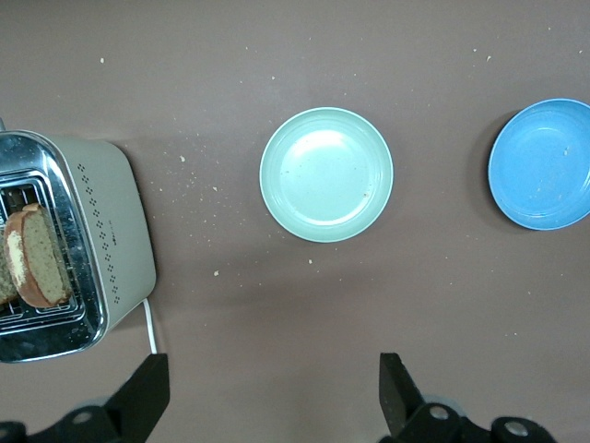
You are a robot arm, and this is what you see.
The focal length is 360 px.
Q1. To push the toaster off the farther of the photo's left and right edges, which side of it do I poke, left or right?
A1. left

Q2. What sign is the toaster's horizontal offset from centre if leftward counts as positive, negative or positive?
A2. positive

